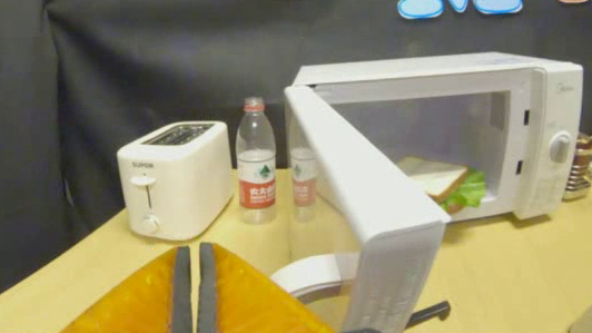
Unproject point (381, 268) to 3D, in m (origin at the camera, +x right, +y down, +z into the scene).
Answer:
(0.032, 0.042, 0.121)

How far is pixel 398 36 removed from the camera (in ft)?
2.558

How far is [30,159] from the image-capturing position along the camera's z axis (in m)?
0.710

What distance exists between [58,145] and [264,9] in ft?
2.234

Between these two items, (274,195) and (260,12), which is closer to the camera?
(274,195)

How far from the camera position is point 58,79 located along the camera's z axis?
78.2 centimetres

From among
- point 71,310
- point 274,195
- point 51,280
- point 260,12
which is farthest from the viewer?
point 260,12

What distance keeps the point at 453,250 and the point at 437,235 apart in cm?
42.1

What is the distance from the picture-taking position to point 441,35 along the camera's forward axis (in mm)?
777

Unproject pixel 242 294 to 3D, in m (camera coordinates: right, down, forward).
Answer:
(-0.015, 0.051, 0.117)

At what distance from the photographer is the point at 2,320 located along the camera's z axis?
0.308 meters

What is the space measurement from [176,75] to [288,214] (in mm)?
466

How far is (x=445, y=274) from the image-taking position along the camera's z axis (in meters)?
0.427

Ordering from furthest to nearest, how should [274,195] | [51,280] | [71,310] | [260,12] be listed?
[260,12] > [274,195] > [51,280] > [71,310]

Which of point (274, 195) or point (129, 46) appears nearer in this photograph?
point (274, 195)

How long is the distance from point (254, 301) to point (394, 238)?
51 mm

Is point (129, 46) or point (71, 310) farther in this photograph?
point (129, 46)

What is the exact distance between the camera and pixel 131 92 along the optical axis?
2.653ft

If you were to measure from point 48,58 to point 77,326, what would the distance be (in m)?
0.954

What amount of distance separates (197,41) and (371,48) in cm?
41.8

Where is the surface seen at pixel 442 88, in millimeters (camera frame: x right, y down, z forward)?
(199, -102, 437)

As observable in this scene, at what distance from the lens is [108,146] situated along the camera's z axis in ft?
2.853

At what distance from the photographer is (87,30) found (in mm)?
734
